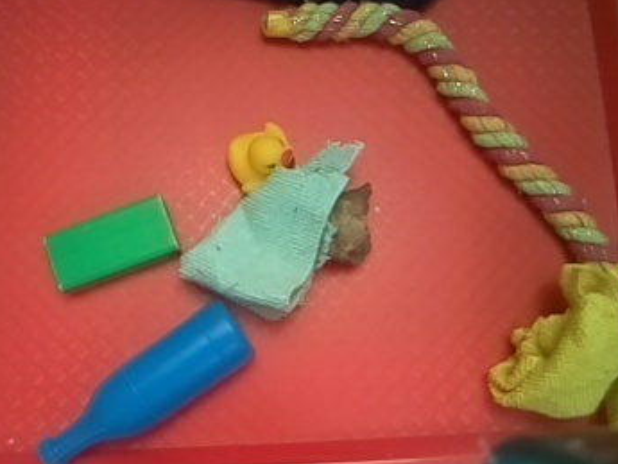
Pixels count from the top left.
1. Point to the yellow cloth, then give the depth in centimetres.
(583, 352), 24.2 centimetres
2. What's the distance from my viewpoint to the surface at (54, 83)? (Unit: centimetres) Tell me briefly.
30.8 centimetres, roughly.
